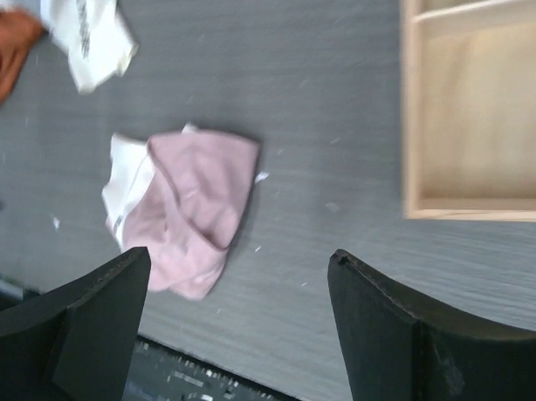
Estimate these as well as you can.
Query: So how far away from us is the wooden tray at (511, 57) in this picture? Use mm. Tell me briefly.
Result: The depth is 225 mm.
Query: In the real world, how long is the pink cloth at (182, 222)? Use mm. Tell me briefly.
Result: I'd guess 147 mm.
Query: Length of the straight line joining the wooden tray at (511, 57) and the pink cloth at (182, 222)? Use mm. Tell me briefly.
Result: 250 mm or so.
